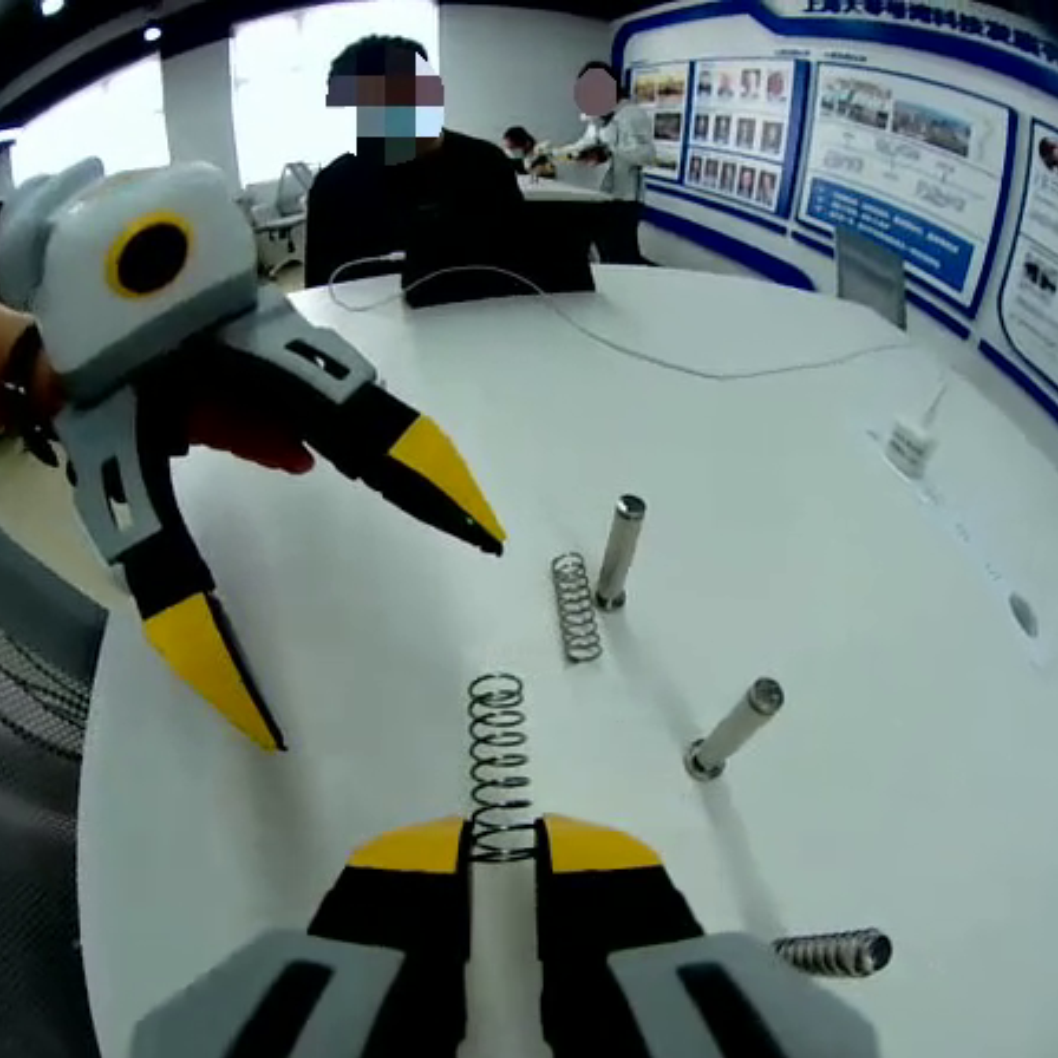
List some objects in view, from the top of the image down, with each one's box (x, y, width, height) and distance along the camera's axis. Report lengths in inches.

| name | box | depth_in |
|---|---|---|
| black laptop | [401, 201, 199, 106] | 18.5 |
| gray mesh chair | [836, 227, 71, 104] | 46.1 |
| small white bottle | [886, 383, 61, 96] | 11.6 |
| silver metal pin | [595, 494, 52, 118] | 7.1 |
| silver metal pin | [685, 678, 99, 104] | 6.5 |

